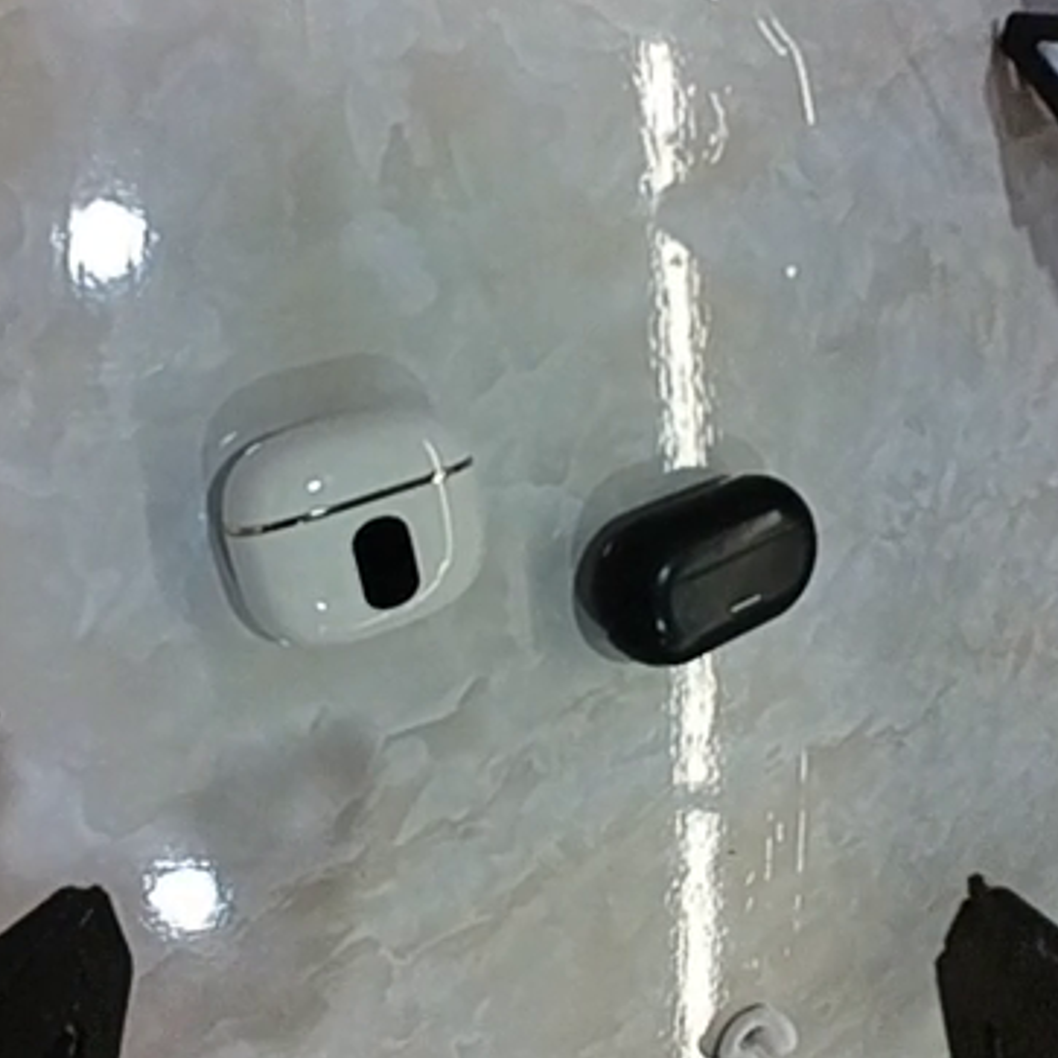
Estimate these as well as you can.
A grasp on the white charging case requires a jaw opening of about 2.0 inches.
